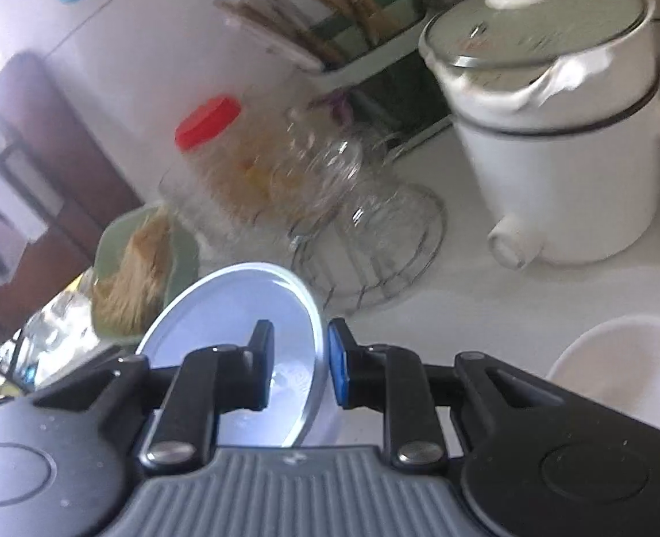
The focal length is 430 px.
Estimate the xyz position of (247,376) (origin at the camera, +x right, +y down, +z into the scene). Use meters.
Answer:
(-0.020, 0.027, 0.101)

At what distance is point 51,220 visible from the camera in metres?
0.400

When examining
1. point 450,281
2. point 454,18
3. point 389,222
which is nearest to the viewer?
point 454,18

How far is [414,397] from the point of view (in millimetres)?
78

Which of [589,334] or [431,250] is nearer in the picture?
[589,334]

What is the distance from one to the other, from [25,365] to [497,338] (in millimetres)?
693

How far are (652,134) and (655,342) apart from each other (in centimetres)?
13.0

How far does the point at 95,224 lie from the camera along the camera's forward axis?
0.479 meters

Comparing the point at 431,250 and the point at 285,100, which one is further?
the point at 285,100

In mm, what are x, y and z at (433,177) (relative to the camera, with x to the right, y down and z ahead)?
(114, -97, 451)

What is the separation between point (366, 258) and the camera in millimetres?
419

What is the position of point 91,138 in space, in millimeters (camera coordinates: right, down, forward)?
(-303, -161, 462)

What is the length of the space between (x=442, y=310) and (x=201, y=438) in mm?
301

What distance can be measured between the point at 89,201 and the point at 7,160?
0.135m

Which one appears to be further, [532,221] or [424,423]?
[532,221]

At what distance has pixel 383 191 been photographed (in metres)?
0.323

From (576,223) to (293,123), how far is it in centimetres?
28.7

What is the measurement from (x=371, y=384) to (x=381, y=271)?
0.302 meters

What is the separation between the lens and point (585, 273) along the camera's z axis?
0.292 meters

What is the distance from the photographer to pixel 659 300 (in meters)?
0.242

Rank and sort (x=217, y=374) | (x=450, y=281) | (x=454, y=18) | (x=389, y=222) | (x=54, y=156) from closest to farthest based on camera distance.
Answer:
(x=217, y=374) < (x=454, y=18) < (x=389, y=222) < (x=450, y=281) < (x=54, y=156)

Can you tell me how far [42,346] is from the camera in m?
0.559

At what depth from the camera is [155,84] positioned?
0.473 metres
